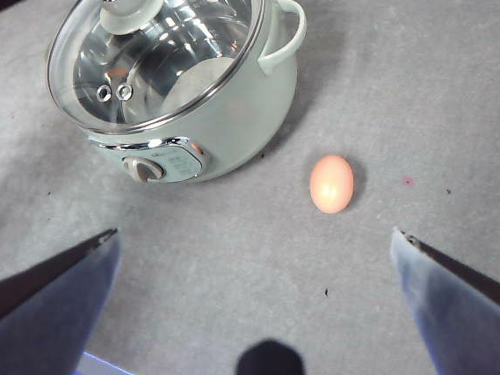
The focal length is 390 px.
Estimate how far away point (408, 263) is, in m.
0.123
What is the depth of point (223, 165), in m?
0.411
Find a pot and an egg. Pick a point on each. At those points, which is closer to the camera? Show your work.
Pot: at (188, 85), depth ≈ 49.8 cm
Egg: at (331, 183), depth ≈ 37.5 cm
Depths: 37.5 < 49.8
Answer: egg
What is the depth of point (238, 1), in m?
0.398
